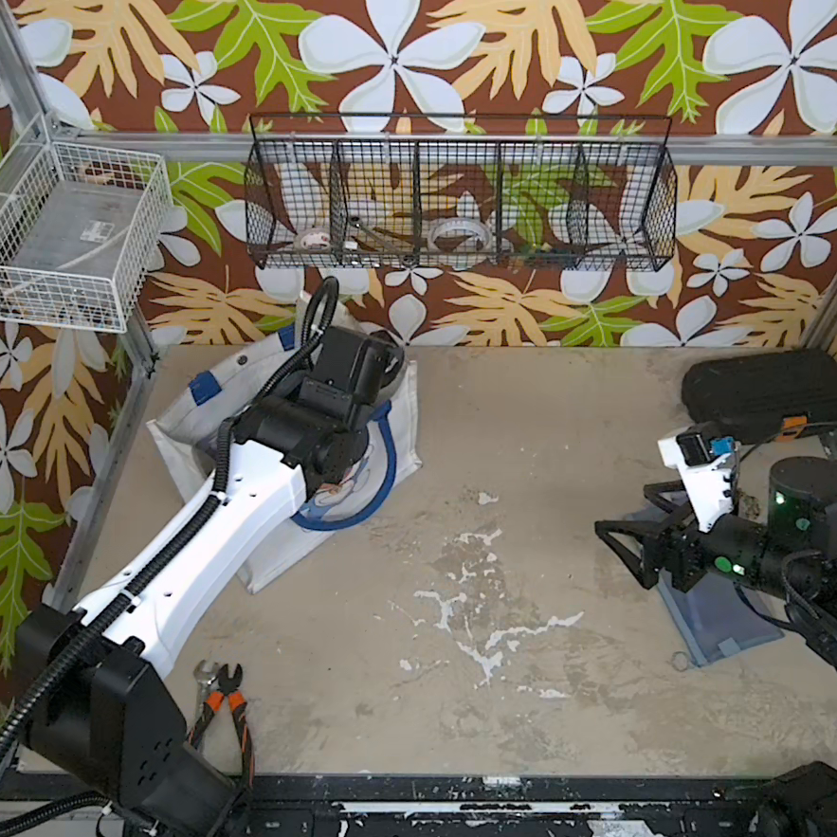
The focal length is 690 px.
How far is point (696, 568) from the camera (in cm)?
64.1
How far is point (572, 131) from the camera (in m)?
0.955
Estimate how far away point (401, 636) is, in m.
0.911
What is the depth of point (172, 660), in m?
0.461
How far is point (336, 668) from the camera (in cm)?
88.6
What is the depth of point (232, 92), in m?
0.909
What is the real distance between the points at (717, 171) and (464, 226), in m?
0.373
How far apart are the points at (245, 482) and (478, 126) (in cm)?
64.6
